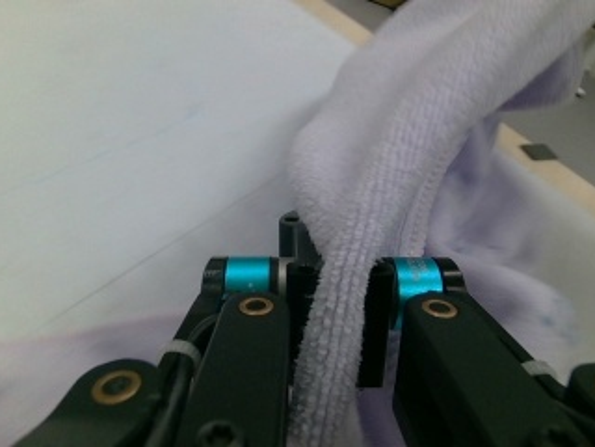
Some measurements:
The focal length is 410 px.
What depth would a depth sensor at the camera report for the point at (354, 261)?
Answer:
0.086 m
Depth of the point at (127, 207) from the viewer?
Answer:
0.178 m
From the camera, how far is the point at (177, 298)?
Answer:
0.159 m
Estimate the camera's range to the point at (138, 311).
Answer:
0.150 m
